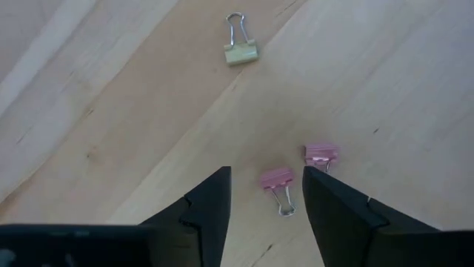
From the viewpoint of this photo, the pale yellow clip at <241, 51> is 12 cm away.
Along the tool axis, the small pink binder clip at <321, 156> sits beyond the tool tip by 1 cm.
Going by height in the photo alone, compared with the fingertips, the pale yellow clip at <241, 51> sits higher.
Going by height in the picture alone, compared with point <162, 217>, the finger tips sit higher.
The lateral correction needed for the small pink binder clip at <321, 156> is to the right.
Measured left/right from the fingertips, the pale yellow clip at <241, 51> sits 1 cm left.
